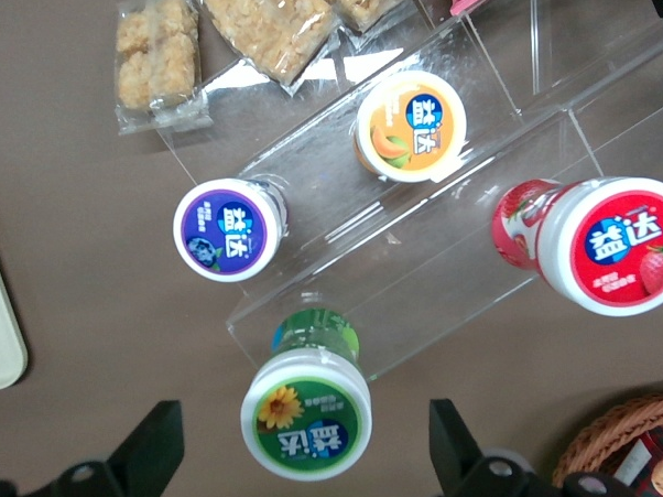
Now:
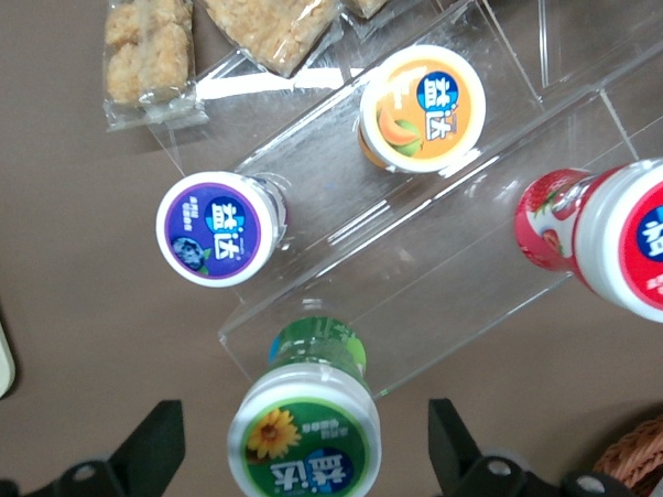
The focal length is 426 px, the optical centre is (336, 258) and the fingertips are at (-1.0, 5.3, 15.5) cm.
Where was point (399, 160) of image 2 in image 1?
[389, 171]
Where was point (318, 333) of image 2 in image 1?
[317, 323]
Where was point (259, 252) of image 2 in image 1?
[265, 251]
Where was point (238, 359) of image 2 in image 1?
[244, 347]
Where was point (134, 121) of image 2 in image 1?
[144, 125]
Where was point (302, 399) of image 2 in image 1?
[305, 378]
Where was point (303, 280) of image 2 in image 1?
[303, 276]
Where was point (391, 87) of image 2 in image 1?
[383, 107]
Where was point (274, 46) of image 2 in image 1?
[276, 57]
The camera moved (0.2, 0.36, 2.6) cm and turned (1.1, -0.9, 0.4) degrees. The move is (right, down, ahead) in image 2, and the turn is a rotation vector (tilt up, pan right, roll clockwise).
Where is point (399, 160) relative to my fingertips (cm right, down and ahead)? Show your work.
Match in image 1: (389, 171)
Lens distortion: small
Without the rotation = (389, 171) rotated by (-1.1, 0.9, -0.4) degrees = (395, 179)
Shift in y = 179 - 160 = 19 px
Pixels from centre = 179 - 258 = -79 px
Depth = (focal length * move down - pixels from centre * move ahead) / shift = (426 * 0.36 - (-79) * 2.6) / 19 = (153.36 - (-205.4)) / 19 = 358.76 / 19 = 18.9 cm
Right of the camera = (x - centre x) * depth / focal length = (399 - 336) * 18.9 / 426 = 2.8 cm
Down from the camera = (y - centre y) * depth / focal length = (160 - 258) * 18.9 / 426 = -4.3 cm
From the fingertips = (right, down, depth) - fingertips = (2.8, -4.3, 18.9) - (-1.0, 5.3, 15.5) = (3.8, -9.6, 3.4) cm
Would closing now pinch that exact spot? no
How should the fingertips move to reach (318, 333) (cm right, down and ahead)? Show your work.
Match in image 1: (317, 323)
Lens distortion: small
Without the rotation = (317, 323) rotated by (-1.1, 0.9, -0.4) degrees = (324, 331)
Shift in x = 324 - 318 = 6 px, too small to triangulate
Depth: about 20.2 cm
Right of the camera = (x - centre x) * depth / focal length = (318 - 336) * 20.2 / 426 = -0.9 cm
Down from the camera = (y - centre y) * depth / focal length = (333 - 258) * 20.2 / 426 = 3.6 cm
From the fingertips = (right, down, depth) - fingertips = (-0.9, 3.6, 20.2) - (-1.0, 5.3, 15.5) = (0.1, -1.7, 4.7) cm
Would closing now pinch that exact spot? no
